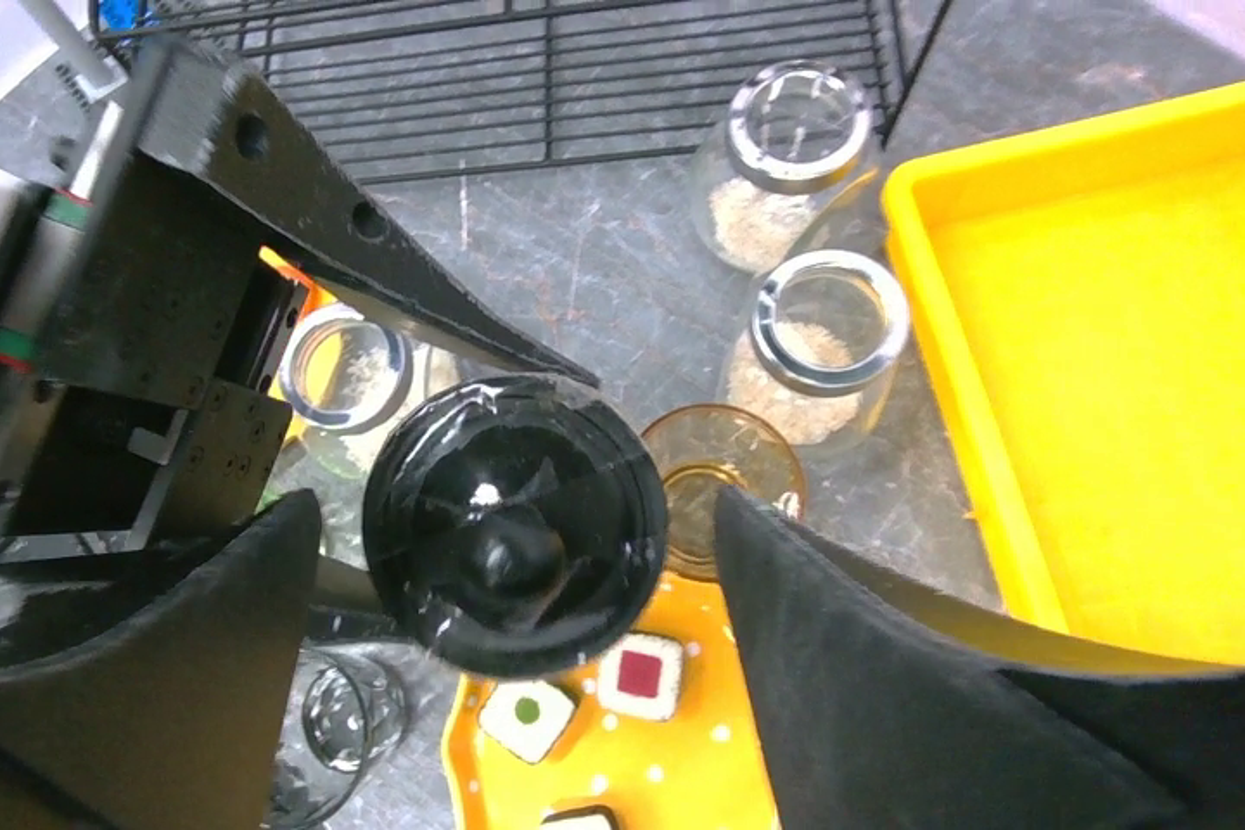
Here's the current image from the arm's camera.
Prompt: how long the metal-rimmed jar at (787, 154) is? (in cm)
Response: 10.6

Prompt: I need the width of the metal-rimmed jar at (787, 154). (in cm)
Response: 7.3

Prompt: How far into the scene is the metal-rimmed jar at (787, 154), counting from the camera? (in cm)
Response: 36.9

